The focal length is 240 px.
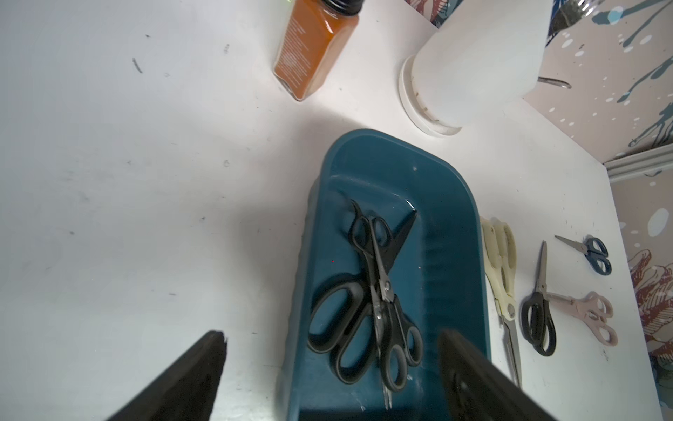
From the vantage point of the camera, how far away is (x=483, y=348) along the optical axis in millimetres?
192

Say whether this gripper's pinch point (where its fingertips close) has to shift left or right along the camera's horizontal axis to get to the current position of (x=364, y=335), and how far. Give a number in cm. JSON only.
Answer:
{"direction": "right", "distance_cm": 2.8}

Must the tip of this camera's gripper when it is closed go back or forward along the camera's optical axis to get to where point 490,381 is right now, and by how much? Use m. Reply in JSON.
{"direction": "back", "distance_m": 0.028}

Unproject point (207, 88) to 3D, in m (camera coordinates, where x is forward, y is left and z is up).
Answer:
(0.210, 0.112, 0.098)

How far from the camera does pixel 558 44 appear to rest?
1.481 ft

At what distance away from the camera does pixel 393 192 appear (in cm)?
26.4

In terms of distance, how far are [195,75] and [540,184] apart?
567mm

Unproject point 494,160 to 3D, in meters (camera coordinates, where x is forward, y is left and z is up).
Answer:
(0.391, -0.269, 0.071)

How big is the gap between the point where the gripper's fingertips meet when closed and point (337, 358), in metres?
0.117

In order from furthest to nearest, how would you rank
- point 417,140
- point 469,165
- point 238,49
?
point 469,165 > point 417,140 > point 238,49

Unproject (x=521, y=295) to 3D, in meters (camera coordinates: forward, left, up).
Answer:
(0.338, -0.272, -0.120)

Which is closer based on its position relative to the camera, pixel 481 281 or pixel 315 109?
pixel 481 281

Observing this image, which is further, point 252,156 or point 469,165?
point 469,165

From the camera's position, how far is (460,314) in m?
0.215

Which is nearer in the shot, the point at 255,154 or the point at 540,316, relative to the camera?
the point at 255,154

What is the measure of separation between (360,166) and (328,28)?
108 millimetres

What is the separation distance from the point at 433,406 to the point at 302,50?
12.37 inches

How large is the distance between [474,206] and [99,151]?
1.014 ft

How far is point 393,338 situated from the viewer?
204 mm

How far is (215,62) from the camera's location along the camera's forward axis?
0.219 meters

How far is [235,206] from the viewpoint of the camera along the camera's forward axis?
0.197 metres

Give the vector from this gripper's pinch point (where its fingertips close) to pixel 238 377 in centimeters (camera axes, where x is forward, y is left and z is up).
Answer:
(7.5, 6.8, -6.6)

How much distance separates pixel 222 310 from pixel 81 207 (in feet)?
0.368

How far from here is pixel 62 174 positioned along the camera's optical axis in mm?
155

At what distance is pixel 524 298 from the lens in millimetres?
340

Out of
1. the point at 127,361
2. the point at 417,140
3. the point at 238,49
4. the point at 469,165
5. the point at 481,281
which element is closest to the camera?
the point at 127,361

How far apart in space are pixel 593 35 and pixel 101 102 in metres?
0.734
